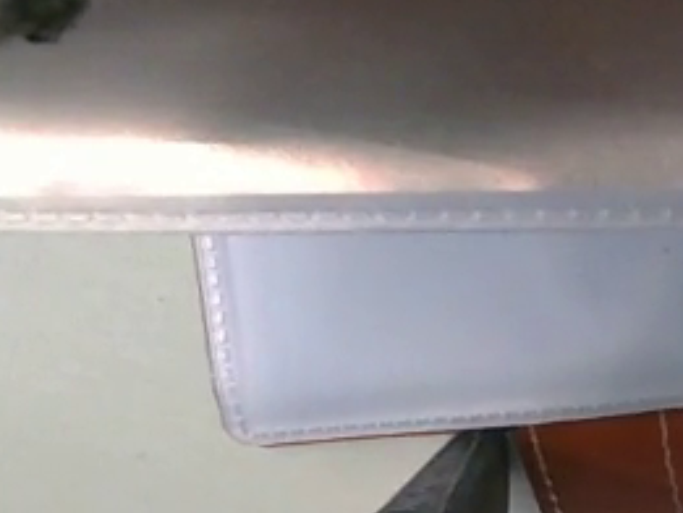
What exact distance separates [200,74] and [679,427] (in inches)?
2.97

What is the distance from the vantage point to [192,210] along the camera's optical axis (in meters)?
0.092

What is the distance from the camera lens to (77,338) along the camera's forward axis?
16.3cm

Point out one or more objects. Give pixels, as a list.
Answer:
- clear sleeve (553,106)

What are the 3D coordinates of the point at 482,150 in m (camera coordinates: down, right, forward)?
(-0.008, 0.011, 0.085)

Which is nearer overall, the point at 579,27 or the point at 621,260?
the point at 579,27

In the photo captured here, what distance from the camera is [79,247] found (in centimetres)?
15.9

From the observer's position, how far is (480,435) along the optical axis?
5.24 inches

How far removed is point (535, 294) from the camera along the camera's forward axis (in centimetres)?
12.4

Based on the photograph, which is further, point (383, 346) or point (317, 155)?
point (383, 346)

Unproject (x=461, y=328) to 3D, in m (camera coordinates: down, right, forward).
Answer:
(0.008, 0.013, 0.126)

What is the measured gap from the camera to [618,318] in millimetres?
122

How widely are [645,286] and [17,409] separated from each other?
92 mm

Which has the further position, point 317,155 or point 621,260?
point 621,260

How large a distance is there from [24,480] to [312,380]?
0.196ft

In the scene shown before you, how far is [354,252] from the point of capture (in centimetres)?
12.8

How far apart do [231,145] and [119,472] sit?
90 millimetres

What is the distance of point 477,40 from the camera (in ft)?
0.297
